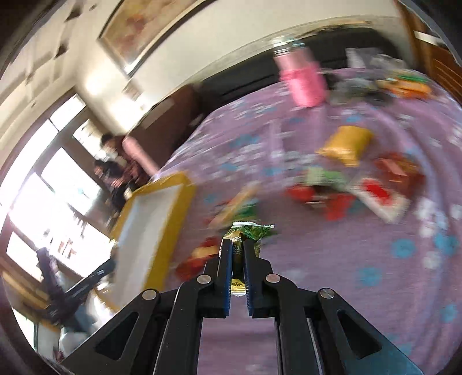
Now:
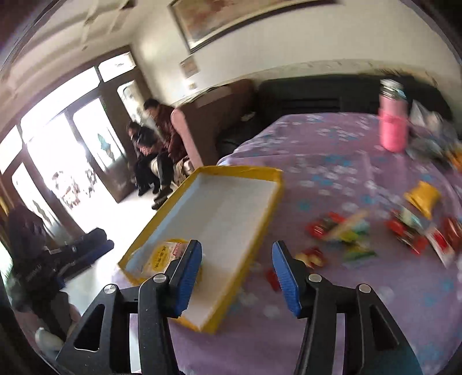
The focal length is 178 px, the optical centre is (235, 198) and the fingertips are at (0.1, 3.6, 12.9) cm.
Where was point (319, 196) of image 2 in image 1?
[223, 184]
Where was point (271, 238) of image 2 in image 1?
[181, 238]
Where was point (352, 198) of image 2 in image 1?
[254, 175]
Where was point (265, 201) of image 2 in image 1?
[170, 205]
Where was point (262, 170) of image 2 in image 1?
[174, 176]
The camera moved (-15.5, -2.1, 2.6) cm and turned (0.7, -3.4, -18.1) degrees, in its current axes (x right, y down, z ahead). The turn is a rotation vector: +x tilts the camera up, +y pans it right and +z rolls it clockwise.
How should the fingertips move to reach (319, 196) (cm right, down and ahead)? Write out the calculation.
Same point in image 1: (223, 184)
Lens distortion: too large to triangulate
Depth ≈ 31.3 cm
Right of the camera ≈ 16.0 cm
Down from the camera ≈ -0.3 cm
From the fingertips = (right, down, depth) - fingertips = (16.0, -0.3, 31.3) - (0.1, 3.6, 12.9) = (15.9, -3.9, 18.4) cm
Between the fingers? no
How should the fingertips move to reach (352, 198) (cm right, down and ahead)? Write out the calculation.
Same point in image 1: (254, 175)
Lens distortion: too large to triangulate
Depth ≈ 27.8 cm
Right of the camera ≈ 21.4 cm
Down from the camera ≈ 0.0 cm
From the fingertips = (right, down, depth) - fingertips = (21.4, 0.0, 27.8) - (0.1, 3.6, 12.9) = (21.3, -3.6, 14.9) cm
Between the fingers? no
